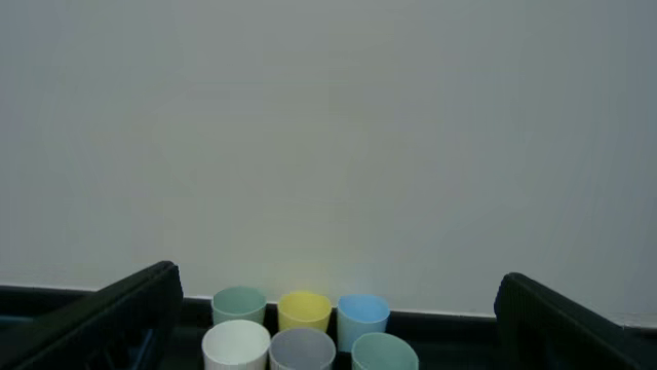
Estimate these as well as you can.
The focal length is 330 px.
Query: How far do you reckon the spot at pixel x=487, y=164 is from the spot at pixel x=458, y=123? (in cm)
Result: 7.7
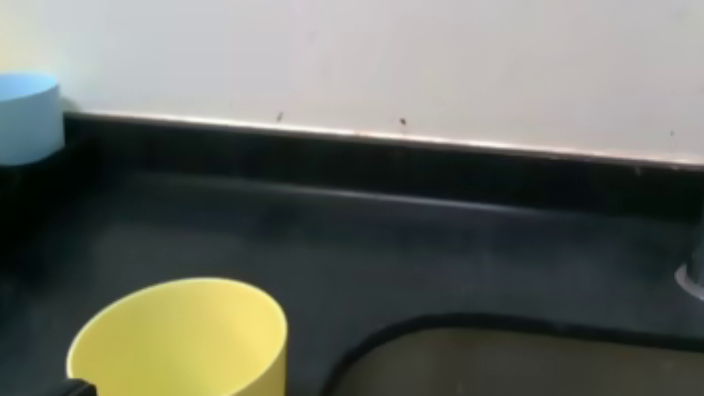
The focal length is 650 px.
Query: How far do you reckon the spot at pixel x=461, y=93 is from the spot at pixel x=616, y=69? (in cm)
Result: 11.3
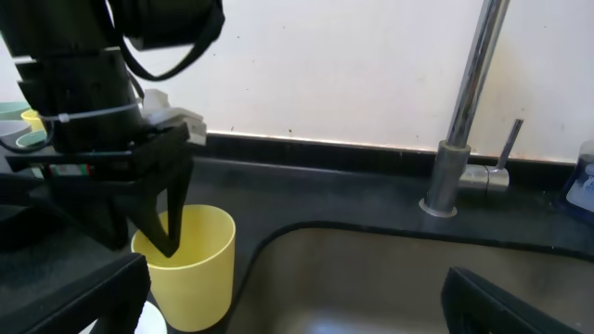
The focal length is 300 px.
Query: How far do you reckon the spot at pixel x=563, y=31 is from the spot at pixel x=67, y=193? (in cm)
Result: 55.9
